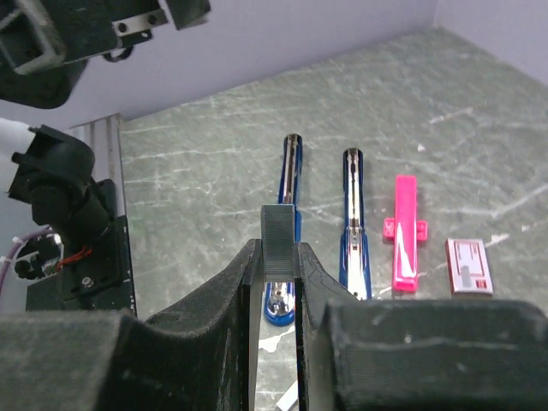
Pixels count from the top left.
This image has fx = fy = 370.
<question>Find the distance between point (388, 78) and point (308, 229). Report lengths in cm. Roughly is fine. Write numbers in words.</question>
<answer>Thirty-eight centimetres.</answer>
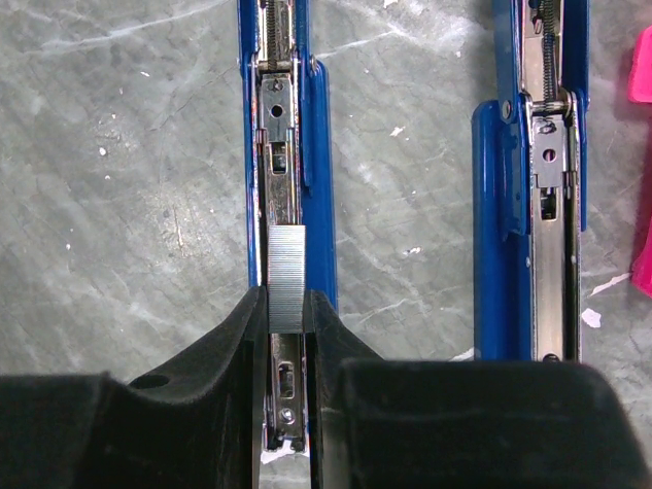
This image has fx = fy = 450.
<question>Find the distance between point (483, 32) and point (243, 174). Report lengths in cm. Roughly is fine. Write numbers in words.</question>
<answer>Eleven centimetres.</answer>
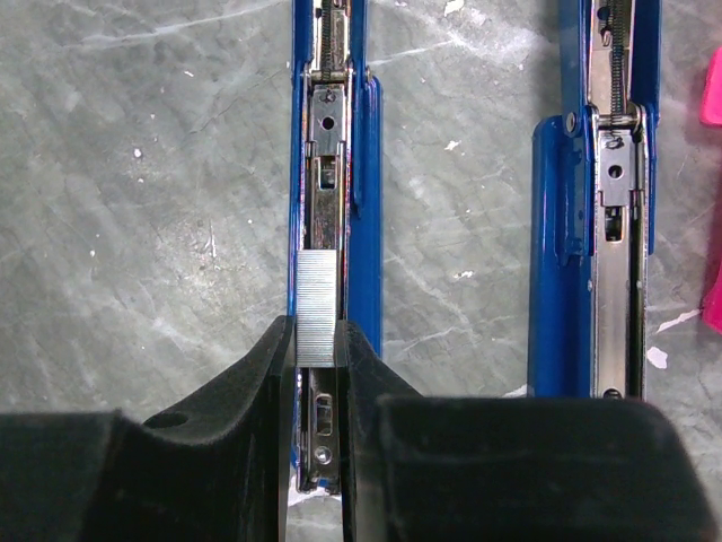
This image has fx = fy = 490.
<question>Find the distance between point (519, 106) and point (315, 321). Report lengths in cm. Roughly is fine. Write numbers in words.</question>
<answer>Eleven centimetres.</answer>
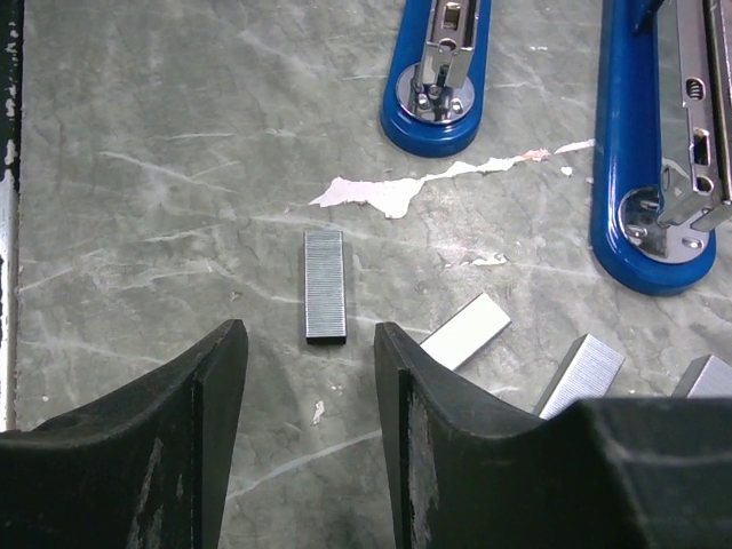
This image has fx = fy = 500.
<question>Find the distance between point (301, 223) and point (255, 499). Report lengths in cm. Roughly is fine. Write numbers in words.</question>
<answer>Nine centimetres.</answer>
